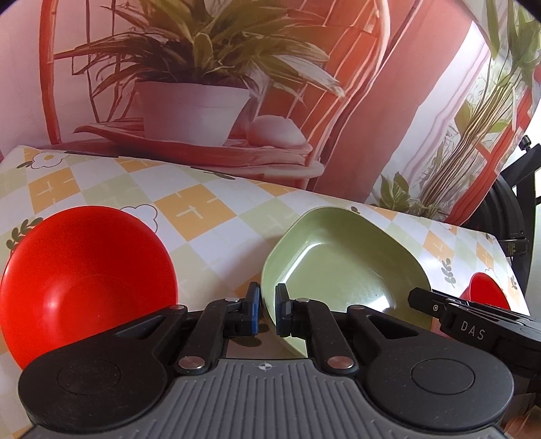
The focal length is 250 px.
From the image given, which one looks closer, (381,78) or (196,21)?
(196,21)

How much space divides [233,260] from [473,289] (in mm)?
271

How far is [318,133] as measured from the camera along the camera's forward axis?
0.352 meters

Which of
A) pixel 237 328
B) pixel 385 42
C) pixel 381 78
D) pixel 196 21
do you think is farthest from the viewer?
pixel 381 78

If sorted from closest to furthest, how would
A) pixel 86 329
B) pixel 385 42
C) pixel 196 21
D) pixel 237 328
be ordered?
pixel 237 328 → pixel 86 329 → pixel 196 21 → pixel 385 42

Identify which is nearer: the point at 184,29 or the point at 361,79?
the point at 184,29

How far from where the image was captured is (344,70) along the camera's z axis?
0.860ft

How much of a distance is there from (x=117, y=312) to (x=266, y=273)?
0.355ft

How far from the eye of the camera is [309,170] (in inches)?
15.59

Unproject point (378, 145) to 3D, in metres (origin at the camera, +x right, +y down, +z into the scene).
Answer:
(0.186, -0.137, 0.375)

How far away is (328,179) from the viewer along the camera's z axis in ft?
1.374

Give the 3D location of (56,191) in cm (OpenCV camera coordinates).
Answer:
(-21.3, -3.6, 19.0)

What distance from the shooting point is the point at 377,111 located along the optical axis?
1.053 feet

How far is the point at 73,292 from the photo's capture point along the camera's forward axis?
137mm

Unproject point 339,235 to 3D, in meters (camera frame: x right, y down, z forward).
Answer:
(0.065, 0.007, 0.217)

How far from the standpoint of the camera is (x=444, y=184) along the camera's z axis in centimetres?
46.4

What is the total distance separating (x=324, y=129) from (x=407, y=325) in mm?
327

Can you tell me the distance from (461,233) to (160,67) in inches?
20.75

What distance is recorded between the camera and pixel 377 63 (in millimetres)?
252

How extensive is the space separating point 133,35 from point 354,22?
0.243 m

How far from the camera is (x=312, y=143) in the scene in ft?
1.188

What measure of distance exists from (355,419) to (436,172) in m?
0.541
